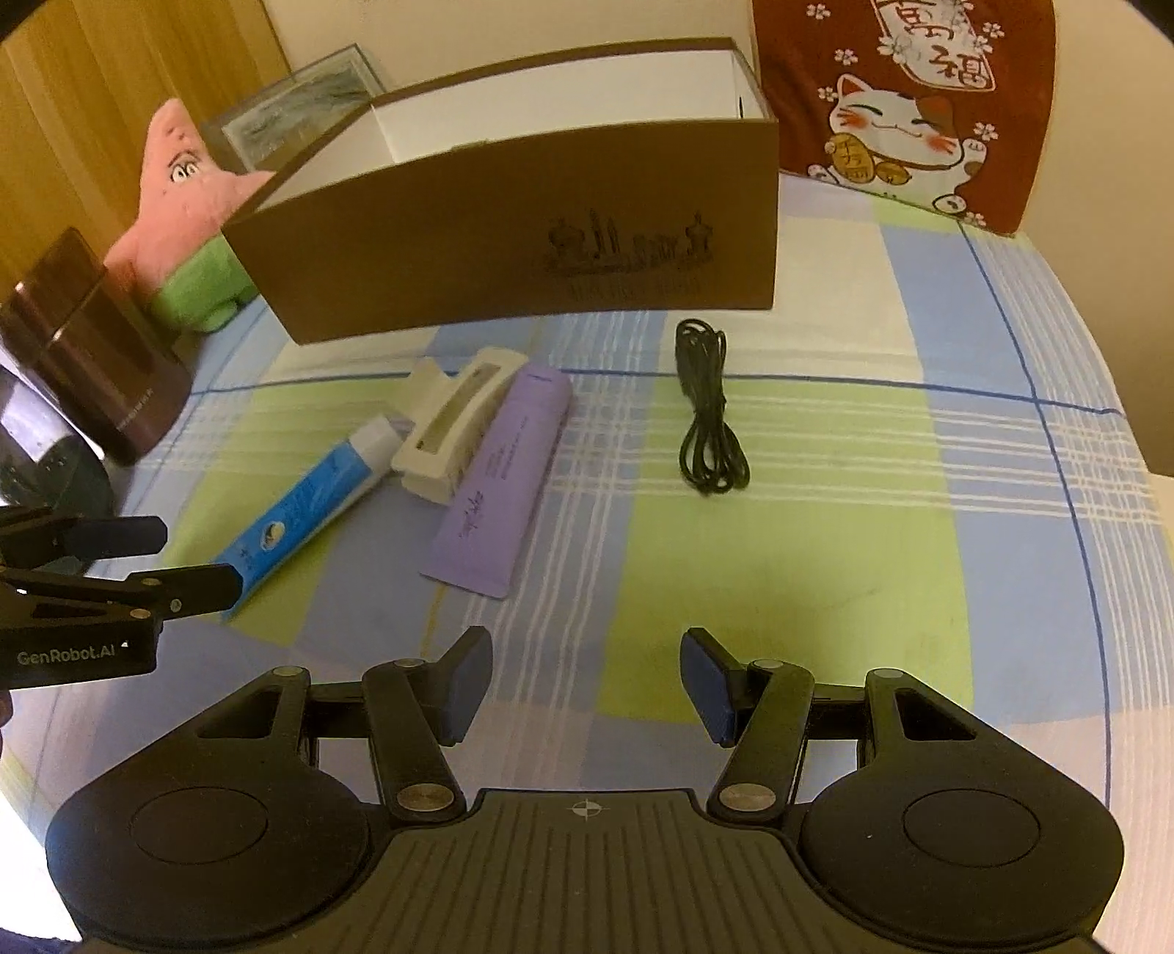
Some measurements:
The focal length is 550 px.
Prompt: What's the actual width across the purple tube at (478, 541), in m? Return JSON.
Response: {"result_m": 0.033}

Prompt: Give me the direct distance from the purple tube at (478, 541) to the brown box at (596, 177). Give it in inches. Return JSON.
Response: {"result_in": 7.1}

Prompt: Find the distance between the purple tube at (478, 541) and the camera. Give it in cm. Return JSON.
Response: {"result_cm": 23.0}

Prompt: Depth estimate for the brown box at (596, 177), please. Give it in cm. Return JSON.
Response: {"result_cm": 23.1}

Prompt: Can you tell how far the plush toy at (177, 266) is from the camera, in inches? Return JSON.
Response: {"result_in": 13.3}

